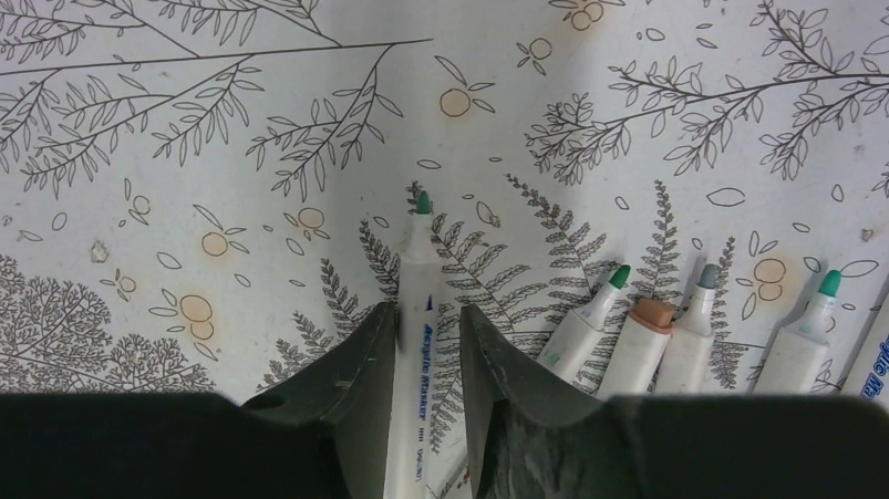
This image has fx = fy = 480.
If you want to line up with the brownish cap at <652, 312>, is it a left or a right move?
1: left 2: right
2
how far is the green cap at <831, 280> away from the gripper tips
1: 0.116m 2: 0.463m 3: 0.232m 4: 0.924m
1
How far is the white pen at <421, 268> laterally from where the fingertips are? Report lengths in metres.
left 0.002m
depth of the brownish cap at <652, 312>
1: 0.205m 2: 0.140m
2
What's the approach distance from the fingertips to the white pen at <421, 268>? Report lengths in metres.
0.009m
